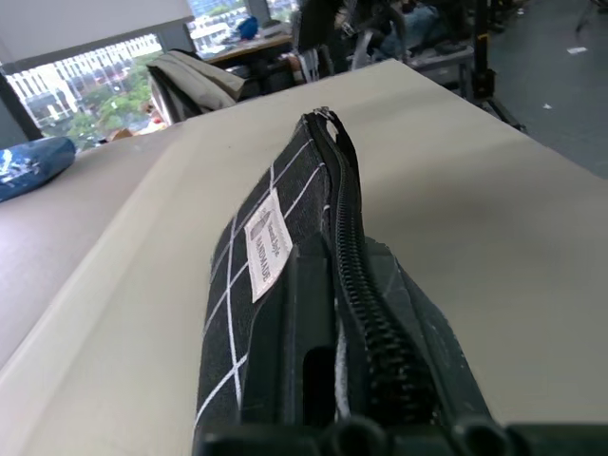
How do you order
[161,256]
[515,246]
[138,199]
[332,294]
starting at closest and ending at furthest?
[332,294] < [515,246] < [161,256] < [138,199]

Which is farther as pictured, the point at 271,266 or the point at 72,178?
the point at 72,178

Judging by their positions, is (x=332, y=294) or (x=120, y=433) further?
(x=120, y=433)

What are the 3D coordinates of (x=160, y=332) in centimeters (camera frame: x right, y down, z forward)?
(-8.6, 6.1, 21.9)

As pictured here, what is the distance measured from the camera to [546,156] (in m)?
0.263

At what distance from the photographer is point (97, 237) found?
1.155 feet

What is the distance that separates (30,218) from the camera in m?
0.452

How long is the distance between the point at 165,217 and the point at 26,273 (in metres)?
0.130

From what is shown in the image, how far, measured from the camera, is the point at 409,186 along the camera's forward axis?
0.918 ft

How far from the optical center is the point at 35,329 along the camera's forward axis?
253 mm

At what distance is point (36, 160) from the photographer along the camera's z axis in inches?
20.72

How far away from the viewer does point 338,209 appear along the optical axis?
9.6 cm

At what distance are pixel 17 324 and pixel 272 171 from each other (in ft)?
0.759

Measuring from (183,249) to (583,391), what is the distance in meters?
0.253

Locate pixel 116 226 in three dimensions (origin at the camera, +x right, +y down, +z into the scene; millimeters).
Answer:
(-185, -3, 362)

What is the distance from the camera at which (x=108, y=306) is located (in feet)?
0.835

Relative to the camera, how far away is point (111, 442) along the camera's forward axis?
0.165 meters

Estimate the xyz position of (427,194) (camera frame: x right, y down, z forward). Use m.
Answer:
(0.085, -0.025, 0.265)

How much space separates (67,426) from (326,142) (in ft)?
0.595

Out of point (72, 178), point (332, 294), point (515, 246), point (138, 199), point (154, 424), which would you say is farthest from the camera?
point (72, 178)

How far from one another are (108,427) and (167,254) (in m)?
0.141

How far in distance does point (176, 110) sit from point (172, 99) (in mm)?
34

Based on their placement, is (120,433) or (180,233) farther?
(180,233)
